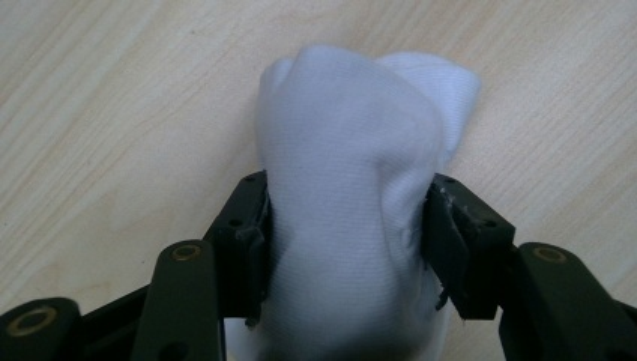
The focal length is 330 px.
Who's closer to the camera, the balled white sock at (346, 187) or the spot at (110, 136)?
The balled white sock at (346, 187) is closest.
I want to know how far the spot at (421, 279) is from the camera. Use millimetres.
Close to 91 mm.
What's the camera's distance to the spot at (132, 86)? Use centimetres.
The depth is 12.6 cm.
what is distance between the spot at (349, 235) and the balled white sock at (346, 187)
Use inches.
About 0.5 in apart.
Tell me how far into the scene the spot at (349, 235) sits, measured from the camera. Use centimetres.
Roughly 8.0 cm from the viewpoint.
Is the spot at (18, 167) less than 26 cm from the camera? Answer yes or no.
yes
